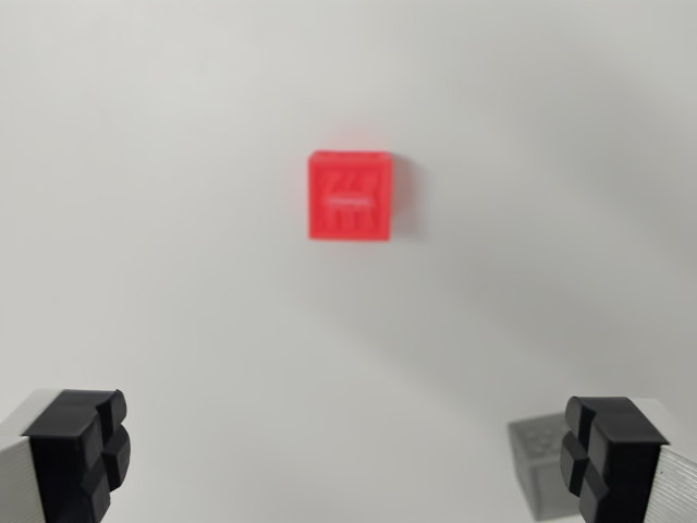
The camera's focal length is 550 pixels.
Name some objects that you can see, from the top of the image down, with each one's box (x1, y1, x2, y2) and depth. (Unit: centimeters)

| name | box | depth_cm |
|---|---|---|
| red cube | [309, 151, 392, 241] | 35.3 |
| gray block | [509, 413, 578, 521] | 43.0 |

